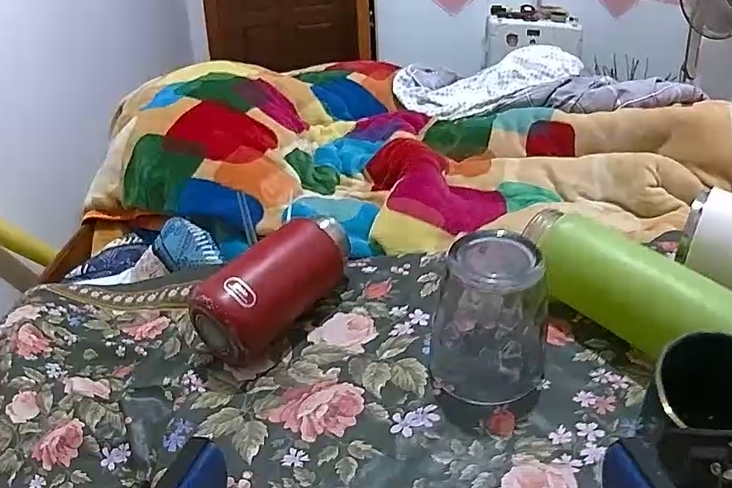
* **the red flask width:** 5.8 centimeters.
